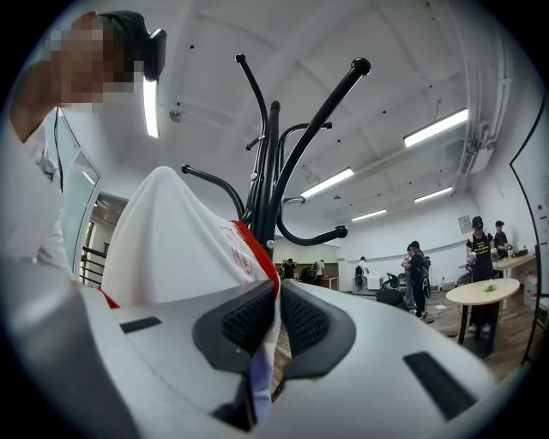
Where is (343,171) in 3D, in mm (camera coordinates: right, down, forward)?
(1143, -830, 2077)

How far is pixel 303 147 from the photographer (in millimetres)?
147

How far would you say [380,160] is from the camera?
8.179 feet

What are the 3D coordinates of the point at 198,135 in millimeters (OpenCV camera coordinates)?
(-1773, -1881, 2401)

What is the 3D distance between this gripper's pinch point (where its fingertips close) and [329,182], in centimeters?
257.2

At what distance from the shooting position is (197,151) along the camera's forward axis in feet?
9.04

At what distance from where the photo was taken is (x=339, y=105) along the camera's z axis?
1.72 meters

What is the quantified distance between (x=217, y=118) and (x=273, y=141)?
9.683ft

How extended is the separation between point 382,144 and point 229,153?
3501mm

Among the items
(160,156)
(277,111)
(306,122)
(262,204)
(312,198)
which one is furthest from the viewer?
(312,198)

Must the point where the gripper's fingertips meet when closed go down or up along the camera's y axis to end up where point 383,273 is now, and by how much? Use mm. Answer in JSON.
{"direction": "down", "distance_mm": 2043}

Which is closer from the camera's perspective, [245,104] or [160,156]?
[245,104]

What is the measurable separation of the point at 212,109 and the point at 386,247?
264.11 inches

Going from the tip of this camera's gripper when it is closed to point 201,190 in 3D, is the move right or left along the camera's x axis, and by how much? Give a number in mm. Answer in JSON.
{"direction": "left", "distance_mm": 1995}

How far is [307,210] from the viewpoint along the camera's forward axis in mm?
5196

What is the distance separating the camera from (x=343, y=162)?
2.85 metres

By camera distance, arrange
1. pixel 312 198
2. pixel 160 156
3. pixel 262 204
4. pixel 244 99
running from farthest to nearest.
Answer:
pixel 312 198
pixel 160 156
pixel 244 99
pixel 262 204

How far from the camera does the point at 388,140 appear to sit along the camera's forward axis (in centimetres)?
202.9

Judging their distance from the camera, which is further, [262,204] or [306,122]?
[306,122]

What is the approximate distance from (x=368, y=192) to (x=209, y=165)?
4.84m

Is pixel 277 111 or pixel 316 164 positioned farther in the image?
pixel 316 164

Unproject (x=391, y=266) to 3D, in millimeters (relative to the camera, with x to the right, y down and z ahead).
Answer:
(4314, 1769, 3916)

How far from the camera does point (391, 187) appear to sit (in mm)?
3319

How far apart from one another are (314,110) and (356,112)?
2.510 feet

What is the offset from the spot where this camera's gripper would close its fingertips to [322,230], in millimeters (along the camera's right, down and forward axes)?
(1885, 396, 5293)

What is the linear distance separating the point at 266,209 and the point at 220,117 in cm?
302.5

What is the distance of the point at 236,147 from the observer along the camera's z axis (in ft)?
9.08
